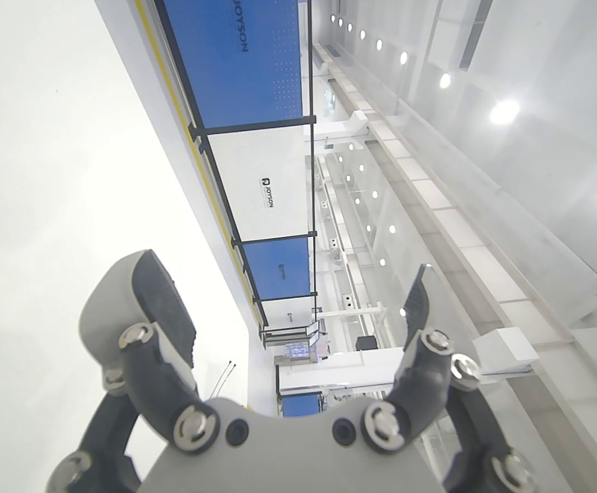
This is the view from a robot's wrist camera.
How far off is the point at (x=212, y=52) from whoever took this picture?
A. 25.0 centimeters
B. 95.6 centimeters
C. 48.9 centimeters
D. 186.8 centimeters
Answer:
D.
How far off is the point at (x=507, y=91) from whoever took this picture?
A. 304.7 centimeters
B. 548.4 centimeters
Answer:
A.
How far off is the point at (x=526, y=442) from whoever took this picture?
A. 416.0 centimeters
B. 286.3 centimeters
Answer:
B.
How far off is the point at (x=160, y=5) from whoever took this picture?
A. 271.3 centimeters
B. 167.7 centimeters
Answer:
B.
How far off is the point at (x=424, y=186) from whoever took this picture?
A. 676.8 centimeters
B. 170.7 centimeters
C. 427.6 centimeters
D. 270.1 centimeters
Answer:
C.
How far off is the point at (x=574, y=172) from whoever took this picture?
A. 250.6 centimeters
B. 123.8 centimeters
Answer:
A.
